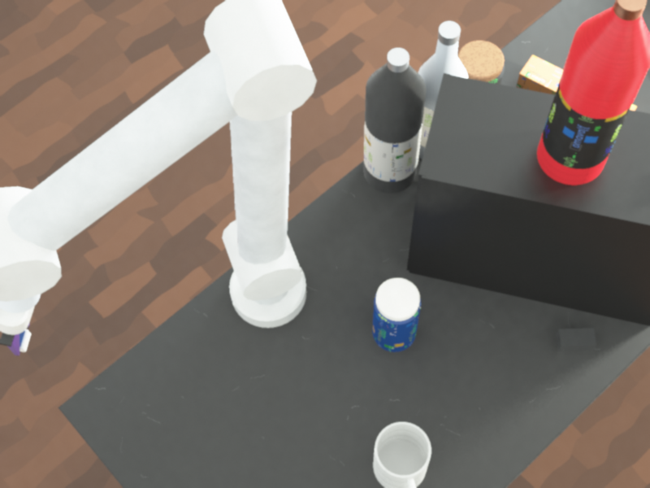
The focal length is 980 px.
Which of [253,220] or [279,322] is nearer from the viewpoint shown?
[253,220]

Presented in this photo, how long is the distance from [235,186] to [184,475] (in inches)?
18.23

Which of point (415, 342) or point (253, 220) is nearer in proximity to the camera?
point (253, 220)

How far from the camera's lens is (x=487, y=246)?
141.0cm

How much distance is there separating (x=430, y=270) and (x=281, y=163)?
450 millimetres

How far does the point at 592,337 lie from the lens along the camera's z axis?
4.851 feet

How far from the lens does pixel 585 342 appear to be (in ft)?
4.841

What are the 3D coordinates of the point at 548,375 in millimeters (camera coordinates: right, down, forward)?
(335, 197, 1477)

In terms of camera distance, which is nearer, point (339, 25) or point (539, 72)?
point (539, 72)

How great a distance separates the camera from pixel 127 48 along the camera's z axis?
2.581 m

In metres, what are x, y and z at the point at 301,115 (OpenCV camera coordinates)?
(-0.060, -0.324, 2.478)

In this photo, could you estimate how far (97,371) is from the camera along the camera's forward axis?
7.201 feet

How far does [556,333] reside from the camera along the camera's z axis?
1506mm

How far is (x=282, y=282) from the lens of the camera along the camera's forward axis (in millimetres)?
1407

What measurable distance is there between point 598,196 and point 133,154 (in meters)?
0.601

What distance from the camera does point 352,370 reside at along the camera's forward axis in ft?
4.881

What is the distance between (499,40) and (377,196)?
43.81 inches
